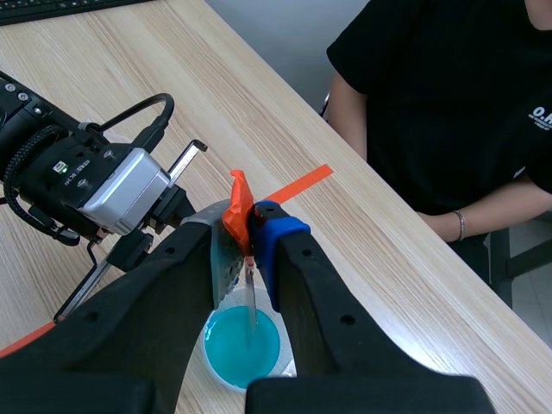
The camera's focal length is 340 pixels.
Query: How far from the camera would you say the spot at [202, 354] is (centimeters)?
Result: It's 36.8 centimeters away.
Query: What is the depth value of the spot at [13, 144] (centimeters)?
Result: I'd estimate 23.0 centimeters.
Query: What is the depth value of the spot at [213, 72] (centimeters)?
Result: I'd say 59.4 centimeters.
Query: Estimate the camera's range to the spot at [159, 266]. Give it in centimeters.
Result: About 8.0 centimeters from the camera.
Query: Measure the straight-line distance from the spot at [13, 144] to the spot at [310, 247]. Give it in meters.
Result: I get 0.243 meters.
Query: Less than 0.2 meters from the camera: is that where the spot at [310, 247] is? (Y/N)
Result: Y
